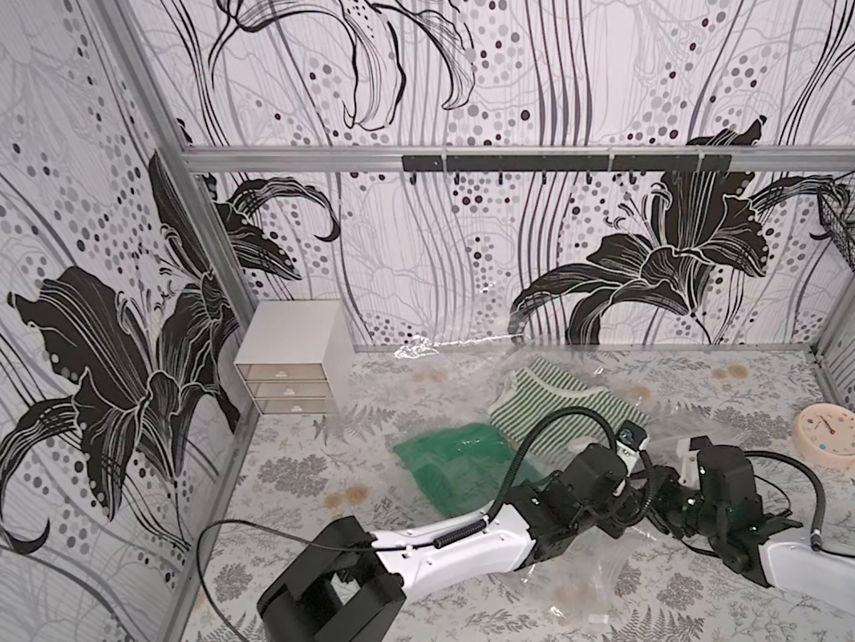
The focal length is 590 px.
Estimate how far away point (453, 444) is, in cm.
103.1
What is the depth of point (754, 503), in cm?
71.9
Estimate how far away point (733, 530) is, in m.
0.702
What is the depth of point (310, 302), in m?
1.172
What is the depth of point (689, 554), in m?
0.941
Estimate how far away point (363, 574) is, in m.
0.503
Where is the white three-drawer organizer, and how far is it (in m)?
(293, 356), 1.025 m
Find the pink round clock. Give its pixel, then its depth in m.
(828, 436), 1.058 m
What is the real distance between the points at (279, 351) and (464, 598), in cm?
53.5
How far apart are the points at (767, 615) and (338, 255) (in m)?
0.952
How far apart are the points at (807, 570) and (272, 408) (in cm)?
94.7
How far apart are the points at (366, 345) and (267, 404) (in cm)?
24.1
